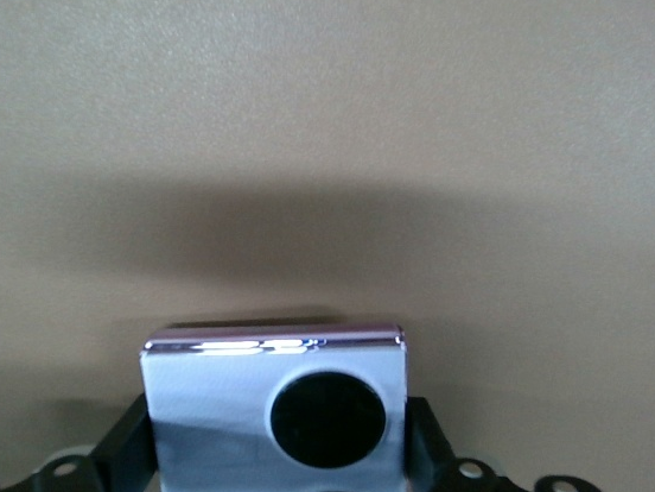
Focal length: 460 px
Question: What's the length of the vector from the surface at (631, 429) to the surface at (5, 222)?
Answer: 9.0 in

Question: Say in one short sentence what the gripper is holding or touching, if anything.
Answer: A pale, shiny-edged object with a dark round spot sits between the black gripper fingers, seemingly held by them.

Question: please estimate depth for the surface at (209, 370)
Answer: 4.9 in

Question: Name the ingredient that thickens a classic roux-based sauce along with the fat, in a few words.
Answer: Wheat flour

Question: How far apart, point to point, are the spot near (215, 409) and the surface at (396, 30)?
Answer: 4.7 in

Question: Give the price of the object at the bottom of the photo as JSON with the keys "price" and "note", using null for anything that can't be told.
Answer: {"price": null, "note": "The photo doesn't show what the object costs."}

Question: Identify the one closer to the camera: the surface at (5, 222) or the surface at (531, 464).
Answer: the surface at (5, 222)

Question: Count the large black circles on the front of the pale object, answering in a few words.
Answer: Just one

